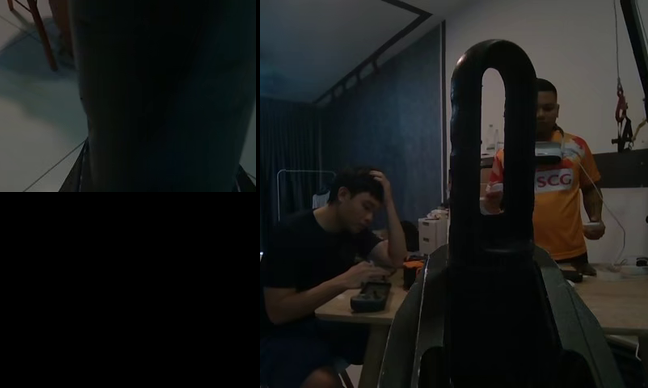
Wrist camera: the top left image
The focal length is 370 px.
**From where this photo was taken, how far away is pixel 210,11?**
57 mm or so.

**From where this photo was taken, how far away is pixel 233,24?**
59 mm or so.

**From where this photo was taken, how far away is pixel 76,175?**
81 mm or so.

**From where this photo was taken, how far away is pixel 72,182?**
80 mm or so.

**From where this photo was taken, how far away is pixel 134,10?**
57 mm or so.

